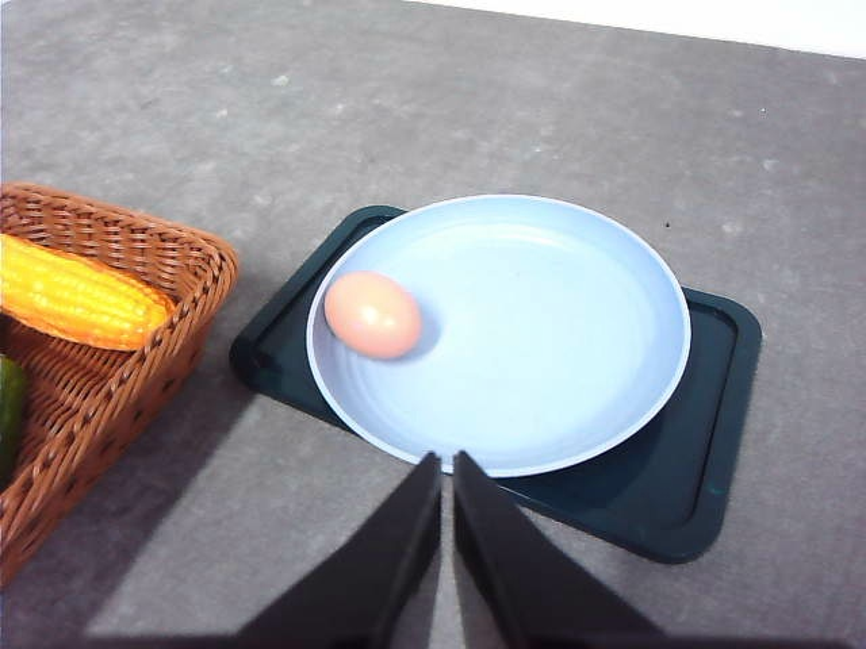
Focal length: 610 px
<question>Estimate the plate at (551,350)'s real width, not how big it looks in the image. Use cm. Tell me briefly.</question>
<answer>From the image, the width of the plate at (551,350) is estimated at 19.3 centimetres.</answer>
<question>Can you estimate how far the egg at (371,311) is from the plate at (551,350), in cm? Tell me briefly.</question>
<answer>The plate at (551,350) and the egg at (371,311) are 10.0 centimetres apart.</answer>
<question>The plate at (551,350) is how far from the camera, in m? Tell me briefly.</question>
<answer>The z-distance from the camera to the plate at (551,350) is 0.333 metres.</answer>
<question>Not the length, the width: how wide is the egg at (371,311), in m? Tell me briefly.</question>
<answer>The egg at (371,311) measures 0.054 metres across.</answer>
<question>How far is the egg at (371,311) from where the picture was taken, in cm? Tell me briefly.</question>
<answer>The egg at (371,311) appears at a camera distance of 31.4 centimetres.</answer>
